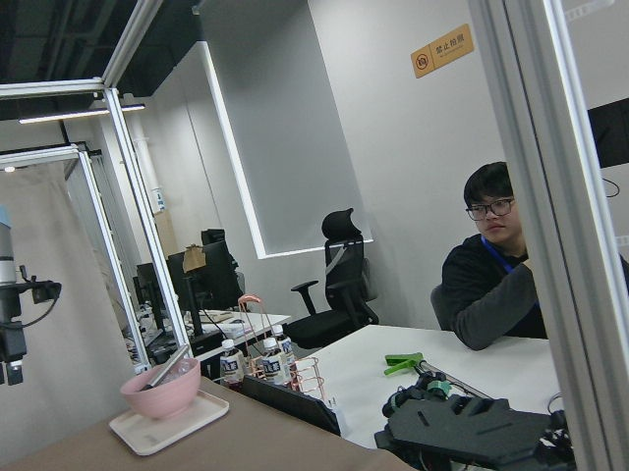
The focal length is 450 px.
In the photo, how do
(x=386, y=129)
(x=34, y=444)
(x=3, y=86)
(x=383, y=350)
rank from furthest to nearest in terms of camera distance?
1. (x=386, y=129)
2. (x=34, y=444)
3. (x=383, y=350)
4. (x=3, y=86)

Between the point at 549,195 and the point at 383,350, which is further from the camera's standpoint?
the point at 383,350

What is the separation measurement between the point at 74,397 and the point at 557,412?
167.5cm

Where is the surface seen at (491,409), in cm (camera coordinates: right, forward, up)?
(27.8, 71.7, -27.8)

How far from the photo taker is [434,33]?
8.557ft

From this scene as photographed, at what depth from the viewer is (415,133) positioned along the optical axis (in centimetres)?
286.2

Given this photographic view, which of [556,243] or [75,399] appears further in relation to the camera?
[75,399]

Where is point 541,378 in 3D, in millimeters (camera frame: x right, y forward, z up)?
(497, 1001, -319)

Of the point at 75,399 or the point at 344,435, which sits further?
the point at 75,399

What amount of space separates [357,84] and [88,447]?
8.942 ft

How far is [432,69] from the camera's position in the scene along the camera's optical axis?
2668 millimetres

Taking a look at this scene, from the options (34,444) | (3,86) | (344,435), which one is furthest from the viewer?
(34,444)

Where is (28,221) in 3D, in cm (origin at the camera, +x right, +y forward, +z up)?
(-108.1, 171.0, 4.8)

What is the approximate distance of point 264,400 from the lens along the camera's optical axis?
104.5 cm

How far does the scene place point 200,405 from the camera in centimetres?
112.6

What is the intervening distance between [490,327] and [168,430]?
81.8 centimetres

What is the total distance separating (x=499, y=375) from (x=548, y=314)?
75.2 centimetres

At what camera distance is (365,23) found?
2989 millimetres

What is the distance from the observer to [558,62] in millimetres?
354

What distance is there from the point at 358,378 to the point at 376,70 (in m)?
2.278

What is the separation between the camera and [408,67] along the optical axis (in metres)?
2.802

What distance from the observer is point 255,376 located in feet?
3.797

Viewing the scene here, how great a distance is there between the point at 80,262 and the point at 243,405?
107.9 cm
